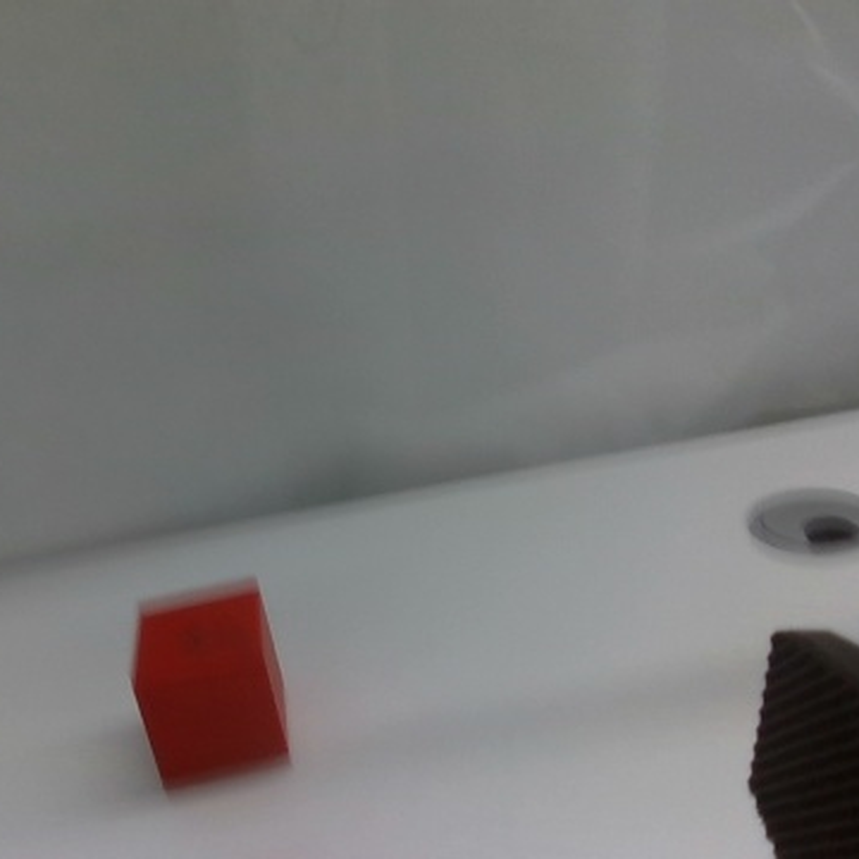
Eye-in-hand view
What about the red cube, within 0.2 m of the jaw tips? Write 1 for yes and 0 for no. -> 0
